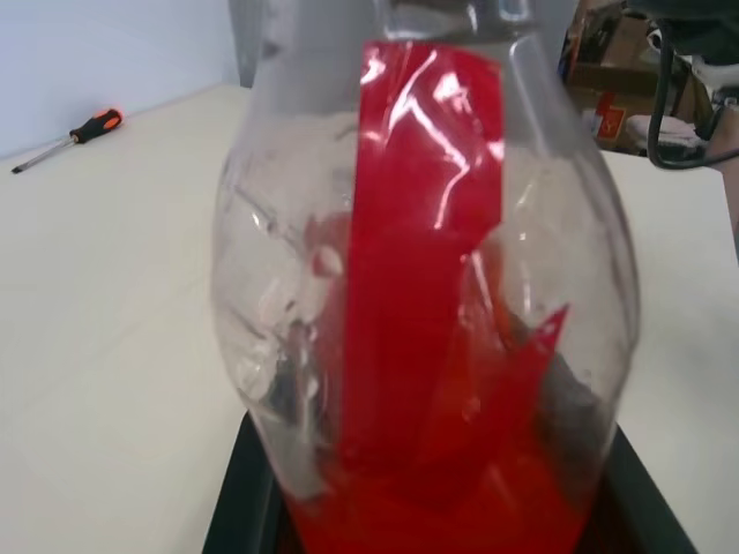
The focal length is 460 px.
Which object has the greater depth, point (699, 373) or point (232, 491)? point (699, 373)
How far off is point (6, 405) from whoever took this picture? 28.1 centimeters
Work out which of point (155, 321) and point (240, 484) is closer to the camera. point (240, 484)
